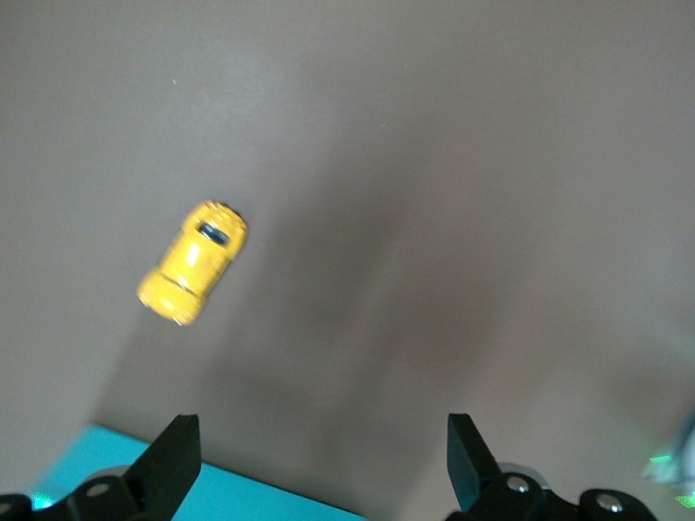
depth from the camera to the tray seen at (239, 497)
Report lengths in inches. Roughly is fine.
approx. 15 in

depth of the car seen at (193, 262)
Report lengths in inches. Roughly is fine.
approx. 13 in

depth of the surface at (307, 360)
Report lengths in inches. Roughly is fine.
approx. 16 in

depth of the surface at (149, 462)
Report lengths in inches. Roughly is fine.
approx. 5 in

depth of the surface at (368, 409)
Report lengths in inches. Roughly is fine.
approx. 17 in

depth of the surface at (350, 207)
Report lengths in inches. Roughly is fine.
approx. 15 in

